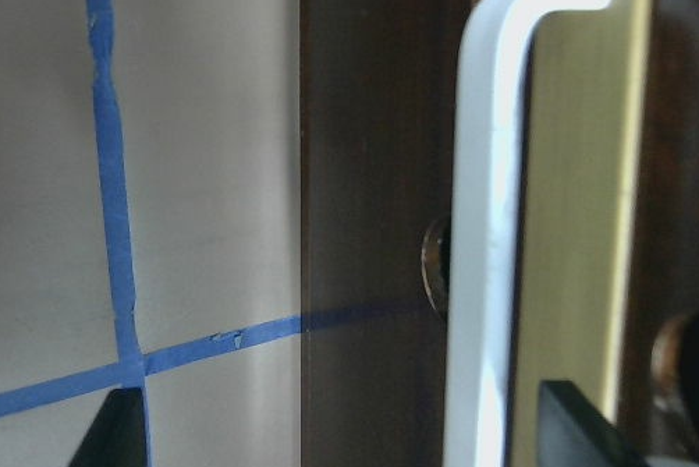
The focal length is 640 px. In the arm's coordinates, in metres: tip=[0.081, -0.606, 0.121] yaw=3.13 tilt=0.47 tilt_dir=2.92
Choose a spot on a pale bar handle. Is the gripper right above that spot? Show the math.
Pale bar handle: at (492, 248)
Spot straight below the gripper: (179, 250)
Offset right in the image ≈ 0.035 m
Offset up in the image ≈ 0.037 m
Image right, in the arm's axes = (cos(yaw), sin(yaw)) = (cos(3.13), sin(3.13)) = (-1.000, 0.012)
Image up, in the arm's axes = (-sin(yaw), cos(yaw)) = (-0.012, -1.000)
Move = offset right × image right + offset up × image up = 0.035 × (-1.000, 0.012) + 0.037 × (-0.012, -1.000) = (-0.035, -0.037) m
New position = tip + move = (0.081, -0.606) + (-0.035, -0.037) = (0.046, -0.643) m
Distance to move = √((-0.035)² + (-0.037)²) = 0.051 m
Lined up (within 0.02 m)? 0.051 ≥ 0.02, so no
